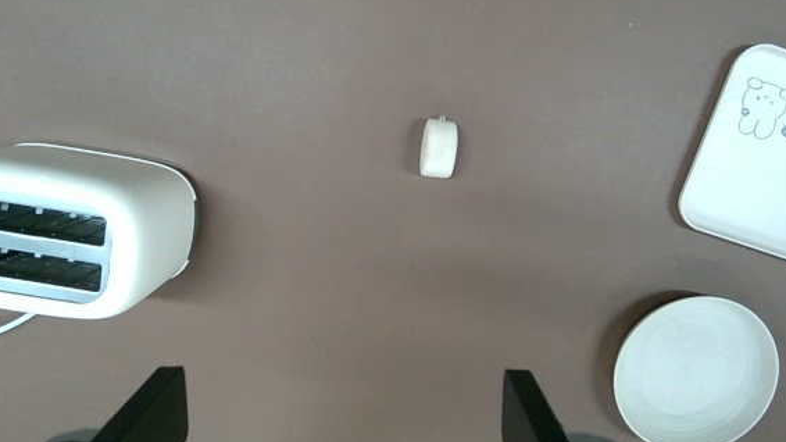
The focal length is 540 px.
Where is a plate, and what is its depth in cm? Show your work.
Position in the image: (696, 369)
Endpoints: (614, 374), (778, 374)
Apparent size = 778 - 614 = 164 px
Real size ≈ 20.1 cm
Distance from the camera = focal length · real size / apparent size = 540 · 20.1 / 164 = 66.2 cm
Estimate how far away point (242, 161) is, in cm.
61.3
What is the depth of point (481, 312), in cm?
64.4
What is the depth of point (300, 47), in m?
0.597
